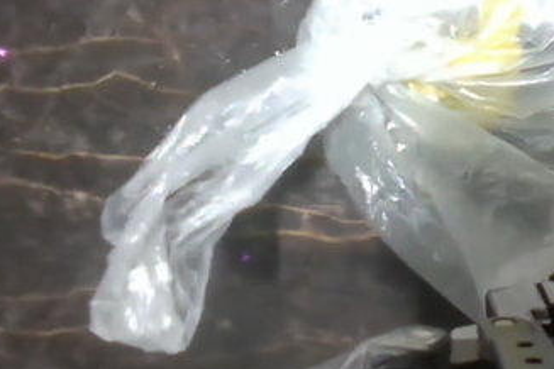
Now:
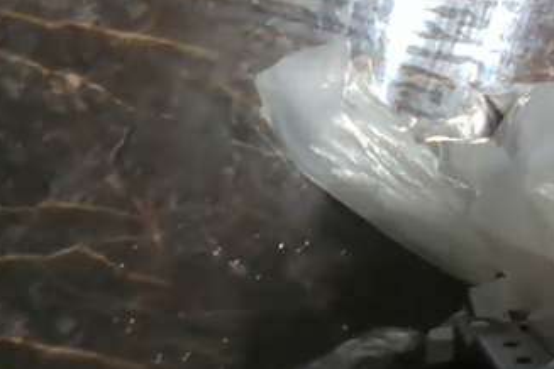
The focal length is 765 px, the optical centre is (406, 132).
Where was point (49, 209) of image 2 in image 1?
[88, 43]
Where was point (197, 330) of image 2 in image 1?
hidden
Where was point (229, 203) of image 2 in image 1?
[228, 21]
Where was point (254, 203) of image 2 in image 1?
[249, 18]
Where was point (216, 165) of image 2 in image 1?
out of view
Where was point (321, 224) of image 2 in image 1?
hidden
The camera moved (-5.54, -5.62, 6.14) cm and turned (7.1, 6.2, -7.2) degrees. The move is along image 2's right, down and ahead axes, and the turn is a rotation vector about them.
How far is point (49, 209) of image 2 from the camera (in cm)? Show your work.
In image 1: (88, 43)
Lens distortion: small
Without the rotation = (88, 43) rotated by (-7.1, -6.2, 7.2) degrees = (-1, 90)
Disparity in y = 90 − 209 = -119 px
Pixels from centre = 90 − 132 = -42 px
Depth = (focal length × move down − pixels from centre × move ahead) / disparity = (765 × (-5.62) − (-42) × 6.14) / (-119) = (-4299.3 − (-257.88)) / (-119) = -4041.42 / (-119) = 34.0 cm
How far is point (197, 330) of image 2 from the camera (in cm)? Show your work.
In image 1: hidden, so can't triangulate
Depth by eye ≈ 35.1 cm
